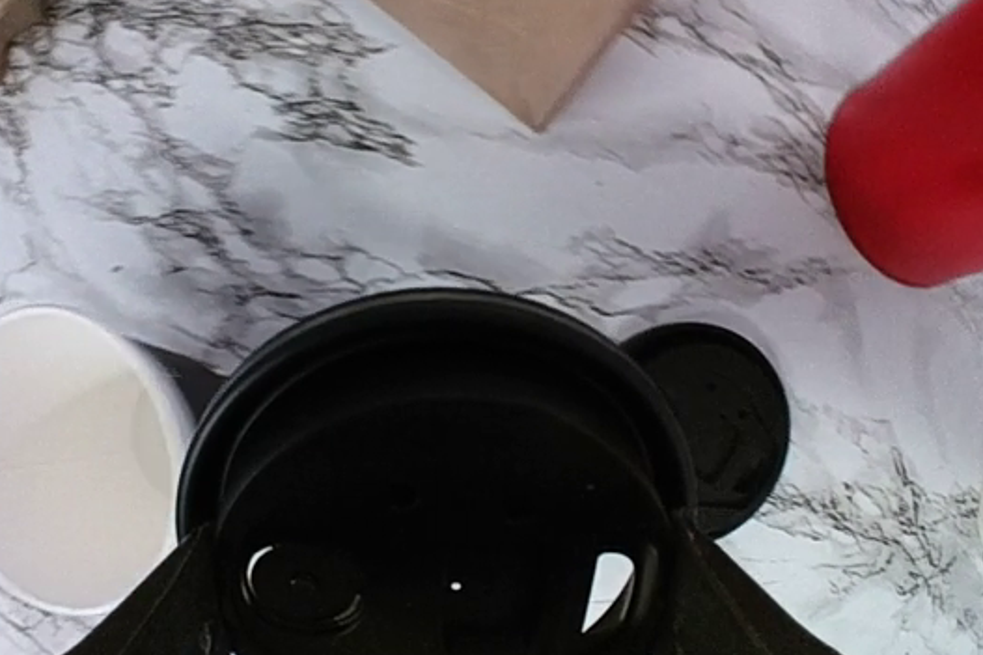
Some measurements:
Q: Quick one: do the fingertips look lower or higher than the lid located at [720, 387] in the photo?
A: In the photo, the fingertips appear lower than the lid located at [720, 387].
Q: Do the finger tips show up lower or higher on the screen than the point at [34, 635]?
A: The finger tips are higher in the 2D image.
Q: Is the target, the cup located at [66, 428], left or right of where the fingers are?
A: I'd say left.
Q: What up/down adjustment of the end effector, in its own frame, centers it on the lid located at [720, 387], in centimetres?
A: The up/down offset of the lid located at [720, 387] from the tool axis, in the tool frame, is 5.9 cm down.
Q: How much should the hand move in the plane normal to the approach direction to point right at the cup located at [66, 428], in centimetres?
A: Shift 10.0 cm to the left and 2.4 cm down.
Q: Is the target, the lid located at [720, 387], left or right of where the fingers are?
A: I'd say right.
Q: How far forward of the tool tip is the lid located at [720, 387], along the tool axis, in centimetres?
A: It's 11.1 cm.
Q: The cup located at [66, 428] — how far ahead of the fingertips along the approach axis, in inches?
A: Roughly 2.0 in.
